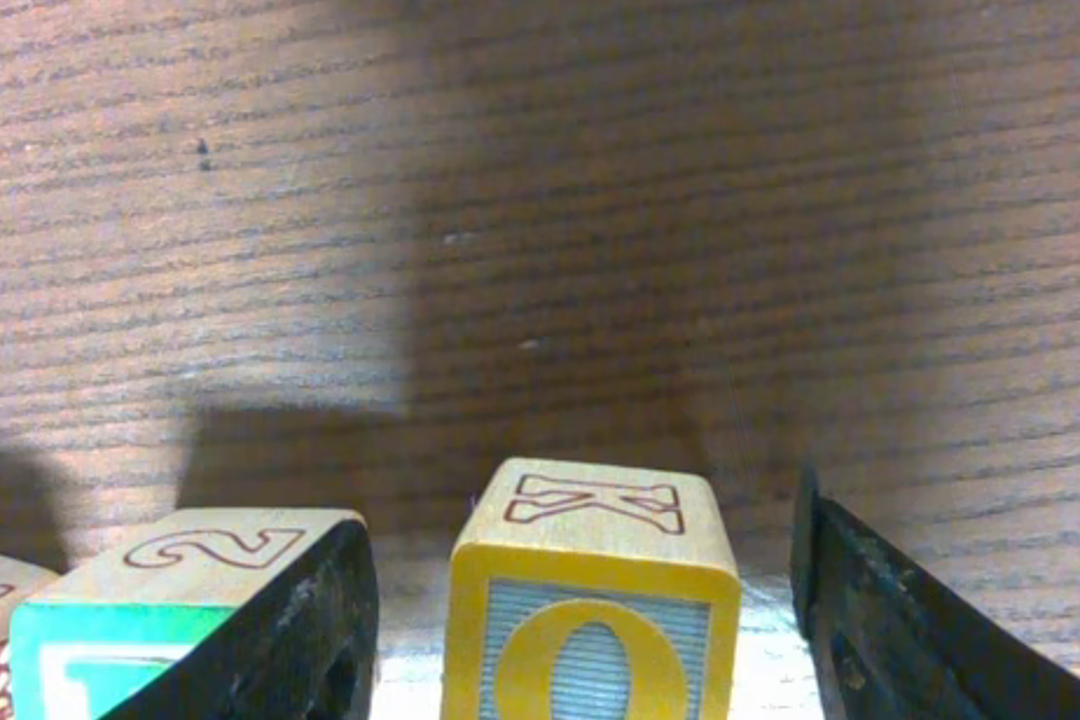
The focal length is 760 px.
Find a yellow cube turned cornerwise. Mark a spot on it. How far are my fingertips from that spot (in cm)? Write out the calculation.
Where the fingertips would meet: at (568, 584), depth ≈ 9.5 cm
Yellow cube turned cornerwise: at (594, 573), depth ≈ 7.7 cm
Forward = object depth - fingertip depth = 7.7 - 9.5 = -1.8 cm
Right of the fingertips ≈ 0.3 cm
Down from the fingertips ≈ -0.8 cm
Straight-line distance = √(forward² + right² + down²) = √((-1.8)² + 0.3² + (-0.8)²) = 2.0 cm
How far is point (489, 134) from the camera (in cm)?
10.3
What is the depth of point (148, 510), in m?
0.112
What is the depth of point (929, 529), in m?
0.103
